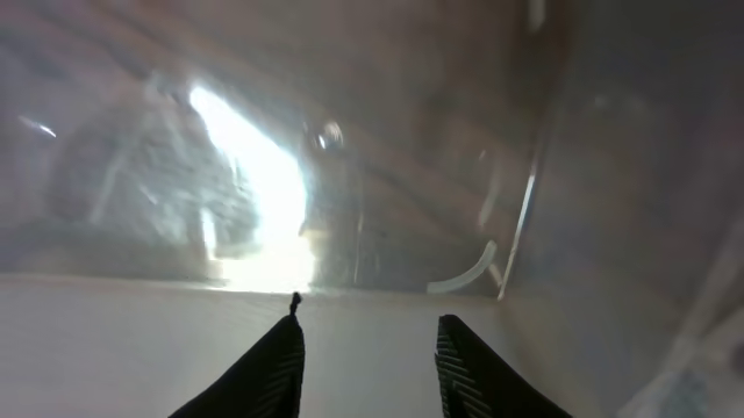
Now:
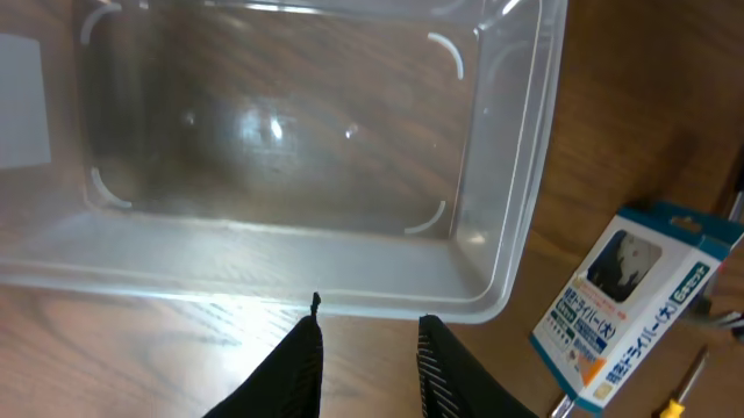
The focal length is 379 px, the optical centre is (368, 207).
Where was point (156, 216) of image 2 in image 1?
[44, 275]
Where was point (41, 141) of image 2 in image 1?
out of view
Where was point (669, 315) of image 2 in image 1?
out of view
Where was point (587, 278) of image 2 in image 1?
[731, 360]
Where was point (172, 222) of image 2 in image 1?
[71, 282]
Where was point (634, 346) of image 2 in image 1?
out of view
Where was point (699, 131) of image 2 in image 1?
out of view
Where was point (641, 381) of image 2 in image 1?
out of view
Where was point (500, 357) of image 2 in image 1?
out of view
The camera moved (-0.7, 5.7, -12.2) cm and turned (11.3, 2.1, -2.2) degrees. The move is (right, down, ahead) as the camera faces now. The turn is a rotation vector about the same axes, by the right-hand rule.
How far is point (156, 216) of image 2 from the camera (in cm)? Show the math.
Match in image 1: (44, 275)
Lens distortion: small
Corrected for the turn = (44, 275) rotated by (-11.3, -2.1, 2.2) degrees = (-4, 346)
Shift in x = -4 - 156 = -160 px
Pixels from centre = -4 - 368 = -372 px
Depth = (focal length · move right - pixels from centre · move ahead) / shift = (379 · (-0.7) - (-372) · (-12.2)) / (-160) = (-265.3 - 4538.4) / (-160) = -4803.7 / (-160) = 30.0 cm
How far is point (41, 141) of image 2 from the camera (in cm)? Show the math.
Match in image 1: out of view, so can't triangulate
Depth by eye ≈ 28.4 cm
